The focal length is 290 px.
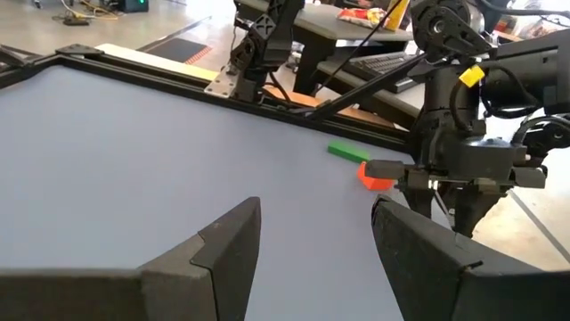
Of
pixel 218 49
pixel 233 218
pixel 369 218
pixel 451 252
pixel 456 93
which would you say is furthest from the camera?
pixel 218 49

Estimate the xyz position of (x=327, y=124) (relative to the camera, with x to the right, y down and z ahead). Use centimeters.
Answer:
(8.2, -8.0, 59.1)

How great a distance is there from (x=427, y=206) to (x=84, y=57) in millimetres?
680

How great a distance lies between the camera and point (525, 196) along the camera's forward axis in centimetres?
240.0

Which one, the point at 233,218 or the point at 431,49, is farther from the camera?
the point at 431,49

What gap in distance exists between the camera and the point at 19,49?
97.41 inches

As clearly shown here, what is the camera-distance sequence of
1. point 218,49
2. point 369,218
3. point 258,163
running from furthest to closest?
1. point 218,49
2. point 258,163
3. point 369,218

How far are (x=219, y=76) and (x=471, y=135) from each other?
0.502 meters

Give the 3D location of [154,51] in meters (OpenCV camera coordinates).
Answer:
(-1.442, -1.214, 3.108)

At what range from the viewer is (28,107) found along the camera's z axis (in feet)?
1.406

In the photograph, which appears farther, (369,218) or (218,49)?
(218,49)

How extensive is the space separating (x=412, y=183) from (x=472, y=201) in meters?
0.069

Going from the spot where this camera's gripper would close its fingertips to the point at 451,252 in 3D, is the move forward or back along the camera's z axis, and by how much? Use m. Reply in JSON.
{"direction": "back", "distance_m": 0.046}

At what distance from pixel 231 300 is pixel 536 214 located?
9.589 feet

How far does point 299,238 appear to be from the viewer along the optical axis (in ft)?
1.147

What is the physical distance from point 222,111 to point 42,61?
0.333 metres

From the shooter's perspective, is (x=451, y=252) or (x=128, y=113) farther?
(x=128, y=113)

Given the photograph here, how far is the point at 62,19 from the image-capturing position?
3326 mm

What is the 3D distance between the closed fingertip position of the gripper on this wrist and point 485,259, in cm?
5.8

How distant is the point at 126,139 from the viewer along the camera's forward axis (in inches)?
16.69

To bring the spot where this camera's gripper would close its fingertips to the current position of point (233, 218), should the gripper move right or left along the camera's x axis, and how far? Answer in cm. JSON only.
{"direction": "left", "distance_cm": 2.6}

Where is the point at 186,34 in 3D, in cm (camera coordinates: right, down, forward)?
(-136.4, -174.4, 388.0)

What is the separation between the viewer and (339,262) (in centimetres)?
33.5

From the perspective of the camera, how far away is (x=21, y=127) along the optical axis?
15.33 inches

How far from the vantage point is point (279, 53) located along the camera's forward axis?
53.3cm

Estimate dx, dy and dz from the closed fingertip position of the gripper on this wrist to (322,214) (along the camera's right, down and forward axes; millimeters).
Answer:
(38, 50, 284)

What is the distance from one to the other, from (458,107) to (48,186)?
45.8cm
